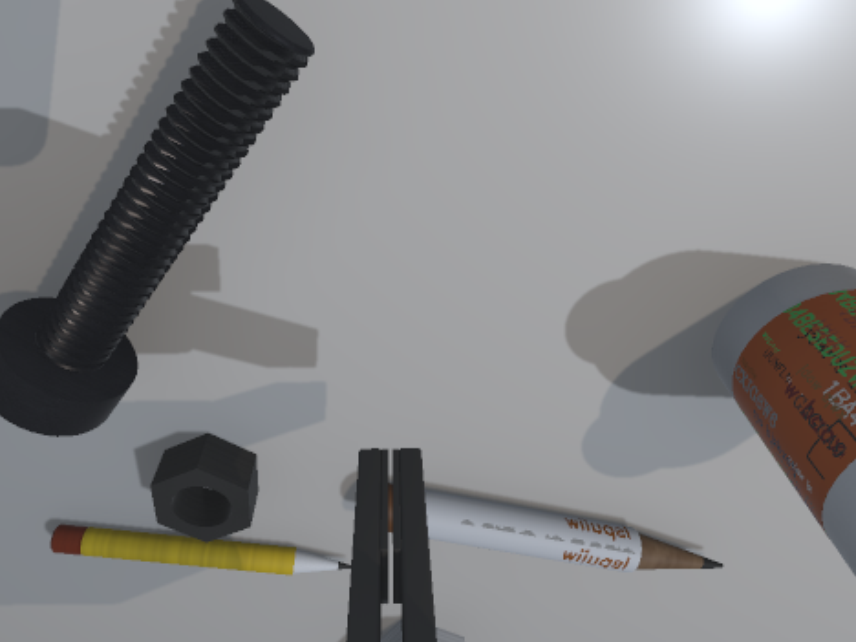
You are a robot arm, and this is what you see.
Looking at the image, does the pen at pixel column 187, row 551 sit to the right of the end effector?
No
Looking at the image, does the bolt at pixel column 141, row 233 sit to the right of the end effector?
No
Looking at the image, does the marker at pixel column 549, row 535 sit to the right of the end effector?
Yes
Looking at the image, does the nut at pixel column 202, row 503 sit to the right of the end effector?
No
Looking at the image, does the point at column 72, row 441 sit to the right of the end effector?
No
Does the TCP fall short of the pen at pixel column 187, row 551 after 3 centimetres along its heading?
Yes
